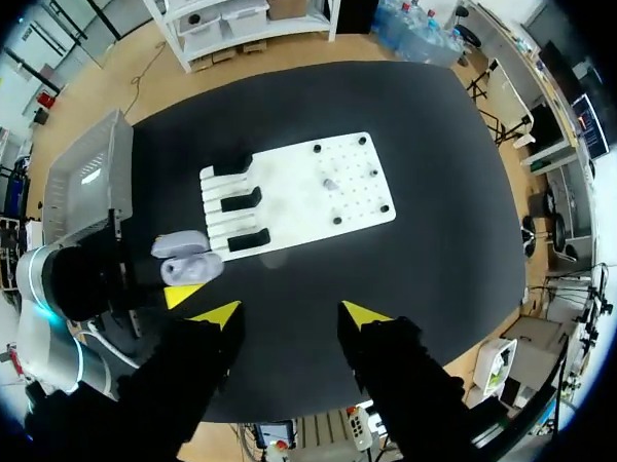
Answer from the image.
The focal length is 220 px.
Can you tell me which is farther away, pixel (345, 390) or the case seen at (186, 259)? Answer in a sentence. Comparing pixel (345, 390) with the case seen at (186, 259), the object at greater depth is pixel (345, 390).
In terms of distance from the camera, by what margin does pixel (270, 49) exceed pixel (275, 79)? Answer in a sentence. Seen from the camera, pixel (270, 49) lies further off than pixel (275, 79) by about 83.1 cm.
Could you estimate how far pixel (333, 355) is from the camera? Answer in a sentence. Looking through the camera, pixel (333, 355) is about 31.6 cm away.
Give me the range from the camera to pixel (471, 205). Answer in a sentence. From where the picture was taken, pixel (471, 205) is about 34.8 cm away.
Say the depth of pixel (411, 206). Answer in a sentence. The depth of pixel (411, 206) is 34.1 cm.
Estimate how far from the lens pixel (348, 182) is. Answer in a sentence. Looking through the camera, pixel (348, 182) is about 33.3 cm away.
